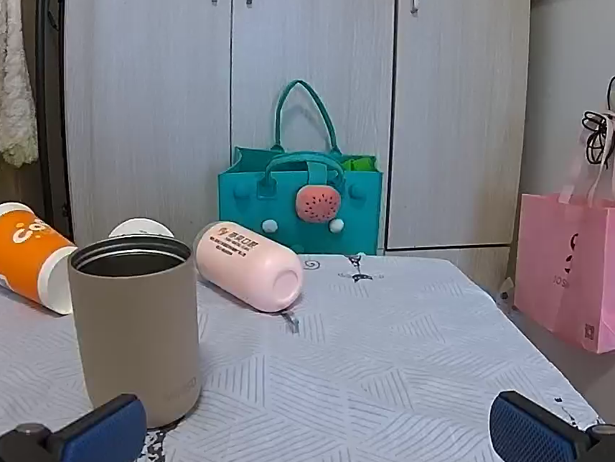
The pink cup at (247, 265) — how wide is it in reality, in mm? 61
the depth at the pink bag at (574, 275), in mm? 939
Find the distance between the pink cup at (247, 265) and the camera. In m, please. 0.466
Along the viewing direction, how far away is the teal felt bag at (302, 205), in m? 0.941
